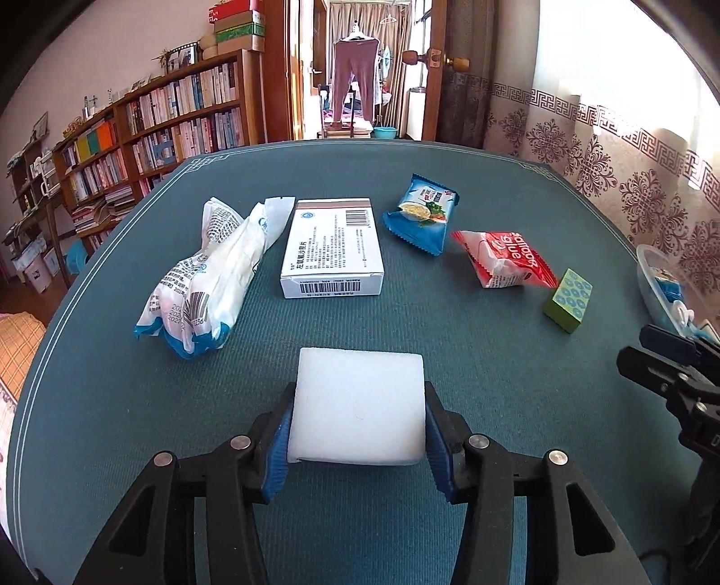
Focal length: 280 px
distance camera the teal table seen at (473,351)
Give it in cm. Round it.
About 15 centimeters.
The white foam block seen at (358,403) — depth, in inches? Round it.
The camera is 4 inches from the white foam block seen at (358,403).
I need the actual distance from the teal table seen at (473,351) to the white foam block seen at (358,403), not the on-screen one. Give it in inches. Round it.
It's about 3 inches.
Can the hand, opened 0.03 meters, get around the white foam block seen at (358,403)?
no
